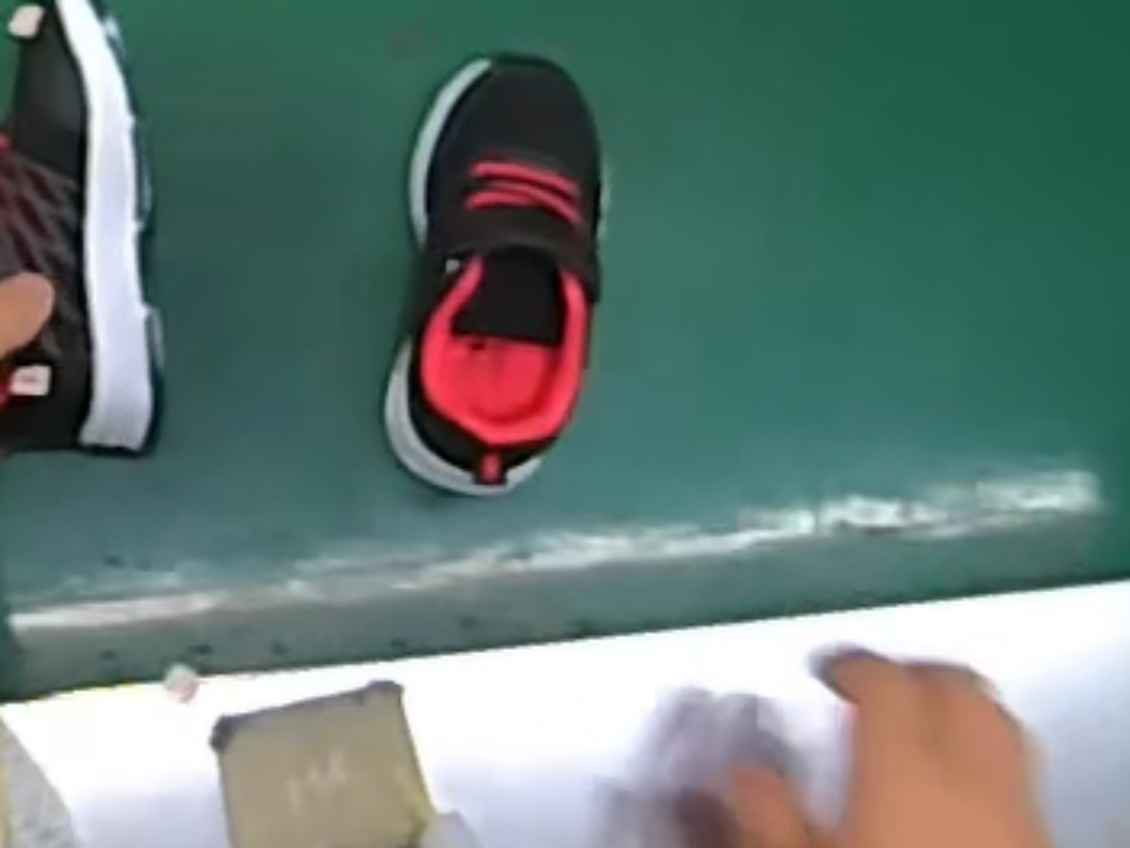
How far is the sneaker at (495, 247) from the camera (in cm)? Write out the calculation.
Edge pixels: (520, 52), (473, 497)
True size across the line of sight: about 15.3 cm
Apparent size = sqrt((520 - 473)^2 + (497 - 52)^2) = 447 px
Focal length: about 1850 px
Depth = focal length * true size / apparent size = 1850 * 15.3 / 447 = 63.3 cm
